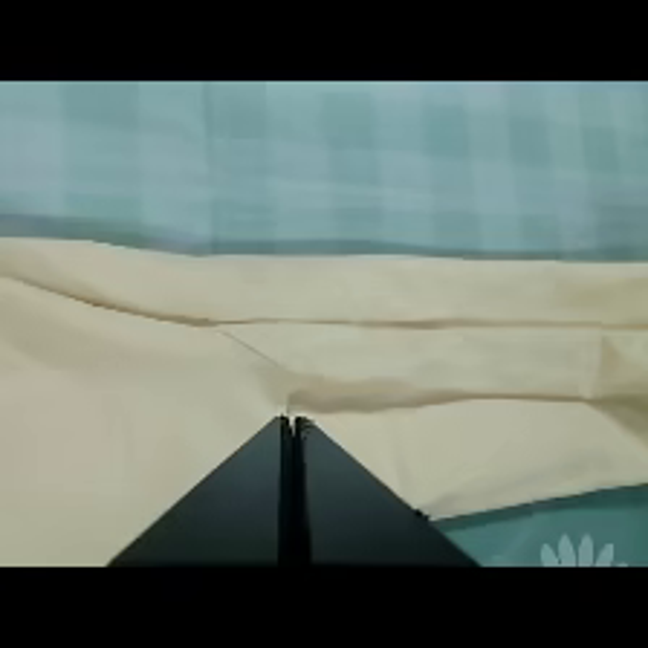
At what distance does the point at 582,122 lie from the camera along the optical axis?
1.805 ft

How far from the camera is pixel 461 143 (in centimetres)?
48.8

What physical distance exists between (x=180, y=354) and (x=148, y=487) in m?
0.070

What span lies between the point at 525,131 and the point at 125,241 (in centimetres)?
31.9

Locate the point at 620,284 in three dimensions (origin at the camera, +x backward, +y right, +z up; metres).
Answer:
(-0.499, 0.229, 0.036)

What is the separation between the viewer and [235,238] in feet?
1.293

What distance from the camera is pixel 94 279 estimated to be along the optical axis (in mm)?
354

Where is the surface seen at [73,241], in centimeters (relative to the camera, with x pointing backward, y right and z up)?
(-35.2, -11.6, 4.8)

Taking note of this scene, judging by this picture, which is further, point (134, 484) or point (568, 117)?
point (568, 117)

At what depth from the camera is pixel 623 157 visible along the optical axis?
1.853ft

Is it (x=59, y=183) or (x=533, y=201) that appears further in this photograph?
(x=533, y=201)

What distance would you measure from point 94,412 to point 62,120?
154 millimetres

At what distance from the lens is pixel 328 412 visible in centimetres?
40.3

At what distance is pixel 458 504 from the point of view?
428 millimetres

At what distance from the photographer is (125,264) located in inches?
14.27

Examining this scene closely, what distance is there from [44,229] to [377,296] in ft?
0.640

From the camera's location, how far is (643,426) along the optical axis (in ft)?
1.667

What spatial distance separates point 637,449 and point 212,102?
380 millimetres

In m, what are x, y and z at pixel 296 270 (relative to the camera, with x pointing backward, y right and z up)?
(-0.407, -0.003, 0.038)

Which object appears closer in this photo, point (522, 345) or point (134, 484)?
point (134, 484)

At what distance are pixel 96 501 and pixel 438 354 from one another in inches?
8.79
